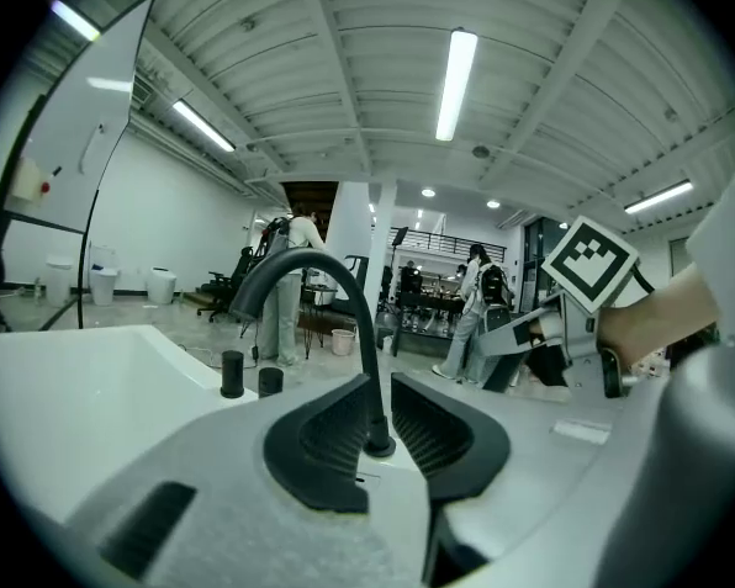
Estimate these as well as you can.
Give a pixel on a faucet, and its distance along the optical axis in meters. Not visible? Then just say not visible. (363, 307), 0.28 metres
Which is the closer of the two, pixel (278, 294) or pixel (238, 284)? pixel (278, 294)
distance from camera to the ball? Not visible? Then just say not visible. not visible
